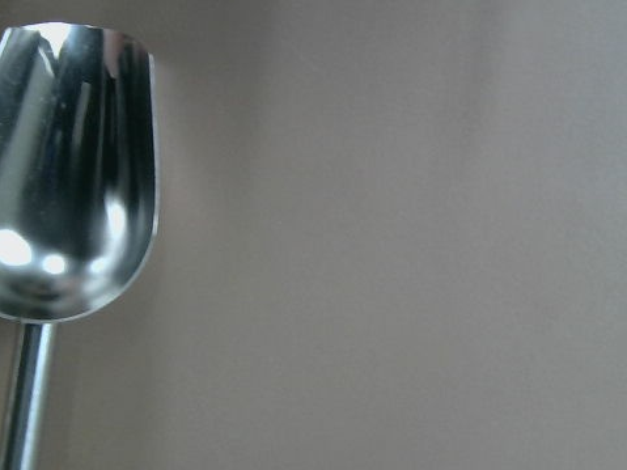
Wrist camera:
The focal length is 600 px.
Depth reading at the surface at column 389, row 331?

0.342 metres

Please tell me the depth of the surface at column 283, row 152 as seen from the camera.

0.325 metres

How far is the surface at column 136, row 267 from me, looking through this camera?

0.294 metres

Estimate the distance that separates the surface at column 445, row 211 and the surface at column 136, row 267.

0.167 metres

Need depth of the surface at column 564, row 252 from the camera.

0.345 metres

